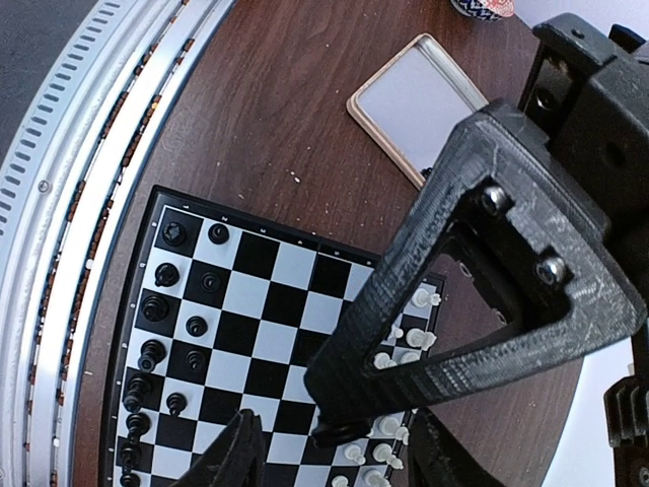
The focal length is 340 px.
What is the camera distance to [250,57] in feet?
0.94

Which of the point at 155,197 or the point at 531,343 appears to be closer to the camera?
the point at 531,343

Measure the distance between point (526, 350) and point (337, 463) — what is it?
28.4 centimetres

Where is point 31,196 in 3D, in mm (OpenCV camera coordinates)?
(-242, -36, 206)

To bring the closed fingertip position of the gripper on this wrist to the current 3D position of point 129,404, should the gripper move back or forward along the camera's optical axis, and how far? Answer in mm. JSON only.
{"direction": "forward", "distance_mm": 93}

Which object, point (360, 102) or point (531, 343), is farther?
point (360, 102)

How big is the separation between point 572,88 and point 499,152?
0.02 metres

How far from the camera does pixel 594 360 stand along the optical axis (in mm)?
475

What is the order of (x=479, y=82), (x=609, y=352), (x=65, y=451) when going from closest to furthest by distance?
(x=65, y=451), (x=479, y=82), (x=609, y=352)

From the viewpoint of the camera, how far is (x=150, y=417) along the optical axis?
8.70 inches

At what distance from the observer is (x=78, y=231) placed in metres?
0.23

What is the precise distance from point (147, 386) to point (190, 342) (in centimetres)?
4.9

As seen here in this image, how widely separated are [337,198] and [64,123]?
25.5cm

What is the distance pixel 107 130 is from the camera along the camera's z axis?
0.24 m

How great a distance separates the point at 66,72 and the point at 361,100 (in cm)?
28.6

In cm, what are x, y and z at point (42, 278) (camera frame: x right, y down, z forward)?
(-23.1, 3.0, 20.9)

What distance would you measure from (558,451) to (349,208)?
60.4cm

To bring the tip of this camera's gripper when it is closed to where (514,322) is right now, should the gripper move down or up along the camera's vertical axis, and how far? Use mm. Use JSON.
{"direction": "up", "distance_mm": 32}

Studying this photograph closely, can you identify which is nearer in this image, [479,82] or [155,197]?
[155,197]

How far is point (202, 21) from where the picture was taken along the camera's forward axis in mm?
269

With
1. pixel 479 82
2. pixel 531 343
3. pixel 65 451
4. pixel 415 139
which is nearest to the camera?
pixel 531 343

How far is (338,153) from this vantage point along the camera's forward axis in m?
0.31

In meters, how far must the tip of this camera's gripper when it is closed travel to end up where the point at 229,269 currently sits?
0.18

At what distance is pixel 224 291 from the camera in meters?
0.25

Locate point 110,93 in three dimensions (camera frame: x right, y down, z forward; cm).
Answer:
(-18.9, -12.6, 23.6)

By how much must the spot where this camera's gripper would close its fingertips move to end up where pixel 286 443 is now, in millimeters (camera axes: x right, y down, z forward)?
(-39, 120, 168)

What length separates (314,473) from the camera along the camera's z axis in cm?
26.8
